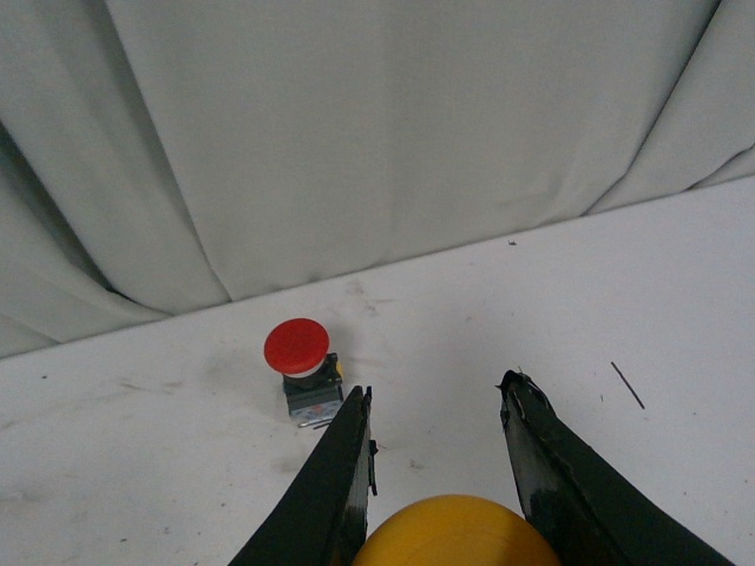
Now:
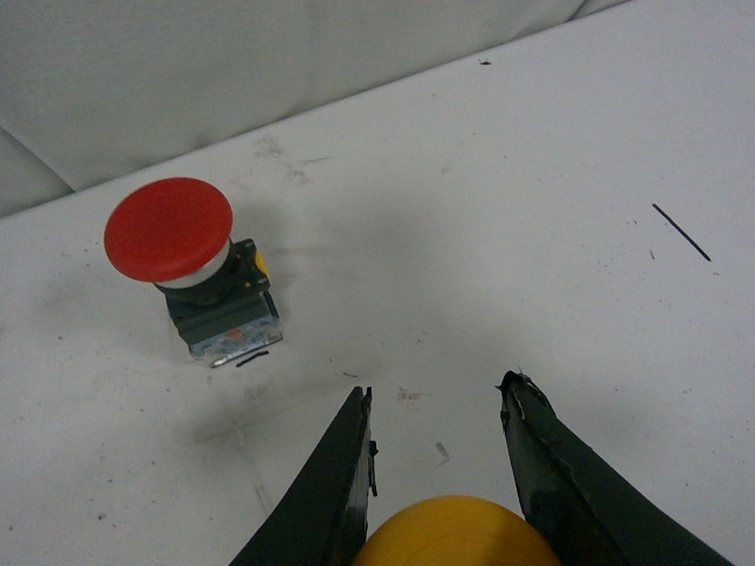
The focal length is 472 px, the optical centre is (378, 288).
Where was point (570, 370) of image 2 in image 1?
hidden
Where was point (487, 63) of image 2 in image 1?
[514, 243]
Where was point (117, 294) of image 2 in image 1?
[249, 371]
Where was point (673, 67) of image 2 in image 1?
[651, 261]
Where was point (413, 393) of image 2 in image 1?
[419, 464]
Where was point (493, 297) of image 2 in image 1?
[484, 411]
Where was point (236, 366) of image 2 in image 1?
[313, 428]
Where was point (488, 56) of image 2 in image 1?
[515, 238]
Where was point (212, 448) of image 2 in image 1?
[292, 476]
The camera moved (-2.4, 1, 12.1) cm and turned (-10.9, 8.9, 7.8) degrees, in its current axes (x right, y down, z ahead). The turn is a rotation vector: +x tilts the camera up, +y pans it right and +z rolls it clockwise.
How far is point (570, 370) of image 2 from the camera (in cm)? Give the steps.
Match in image 1: hidden, so can't triangulate
Depth by eye ≈ 19.1 cm
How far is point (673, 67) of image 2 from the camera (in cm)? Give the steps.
Match in image 1: (651, 261)
Lens distortion: small
Without the rotation = (651, 261) rotated by (10.9, -8.9, -7.8) degrees = (556, 143)
Parallax in x = 556 − 673 = -117 px
Pixels from centre = 556 − 378 = 178 px
Depth = (focal length × move right − pixels from centre × move ahead) ÷ parallax = (472 × (-2.4) − 178 × 12.1) ÷ (-117) = (-1132.8 − 2153.8) ÷ (-117) = -3286.6 ÷ (-117) = 28.1 cm
